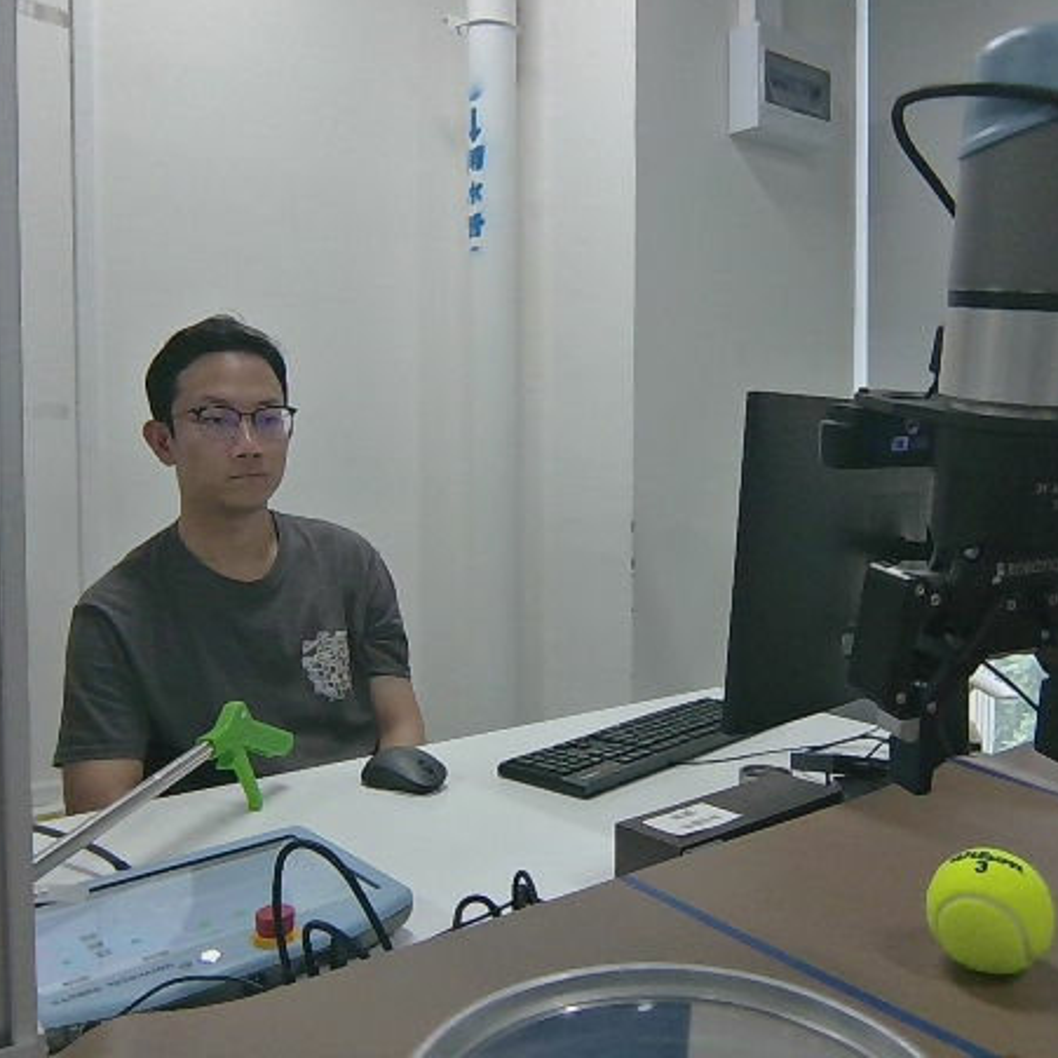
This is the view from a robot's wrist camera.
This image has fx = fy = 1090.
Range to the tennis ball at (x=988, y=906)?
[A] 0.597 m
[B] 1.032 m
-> A
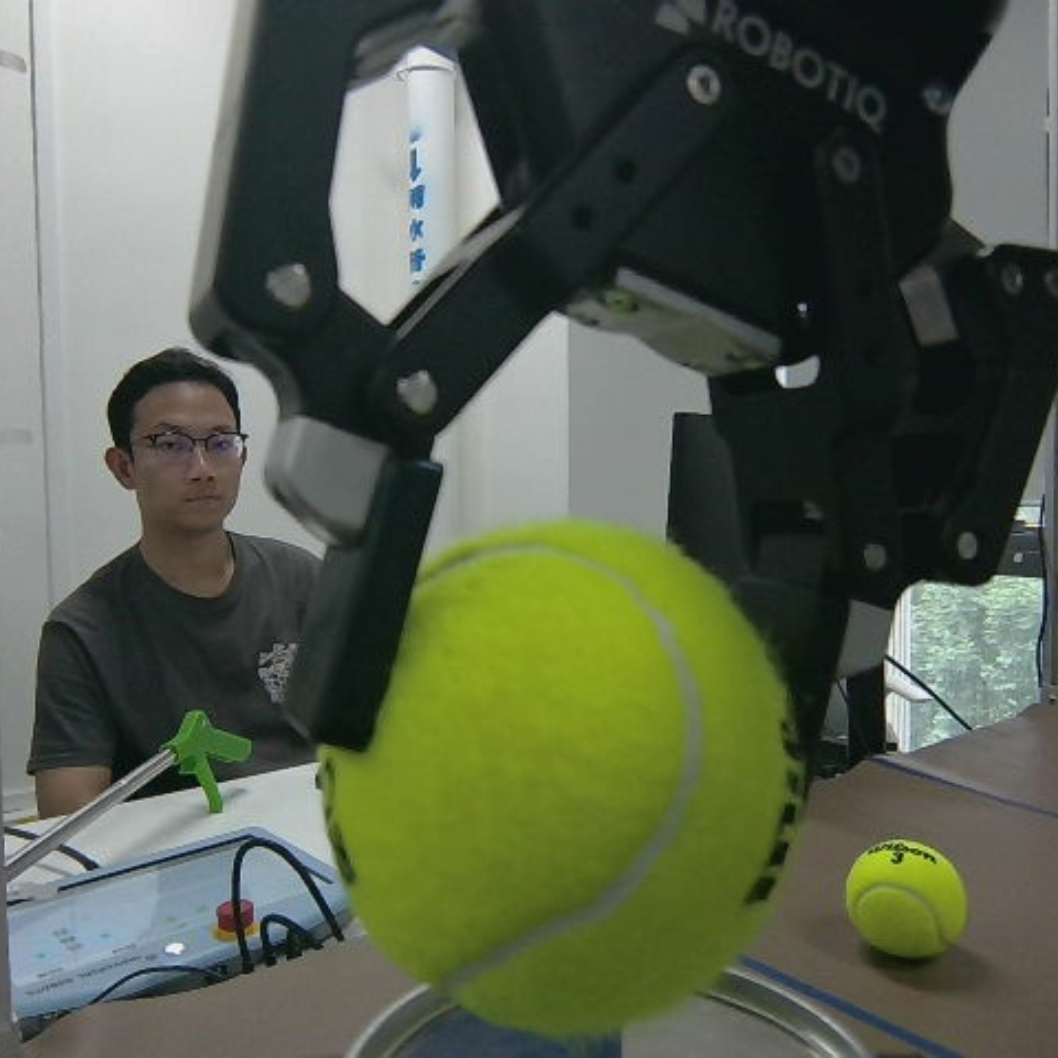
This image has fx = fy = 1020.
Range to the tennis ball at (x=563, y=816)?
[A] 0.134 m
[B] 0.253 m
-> A
